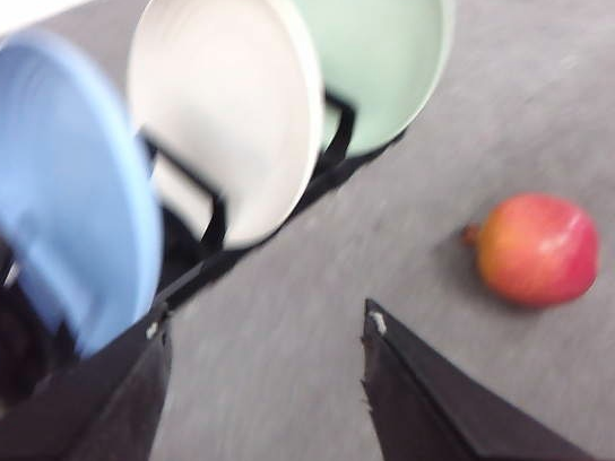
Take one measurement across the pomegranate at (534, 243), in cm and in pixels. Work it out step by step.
Physical size ~ 8.0 cm
Edges: (512, 197), (562, 302)
Size in pixels = sqrt((562 - 512)**2 + (302 - 197)**2) = 116 px
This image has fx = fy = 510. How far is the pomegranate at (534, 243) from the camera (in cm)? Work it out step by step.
Distance = focal length * physical size / size in pixels = 510 * 8.0 / 116 = 35.2 cm
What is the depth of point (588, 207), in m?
0.46
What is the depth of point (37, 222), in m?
0.40
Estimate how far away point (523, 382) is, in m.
0.35
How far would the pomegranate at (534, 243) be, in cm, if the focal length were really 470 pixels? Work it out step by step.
Distance = focal length * physical size / size in pixels = 470 * 8.0 / 116 = 32.4 cm
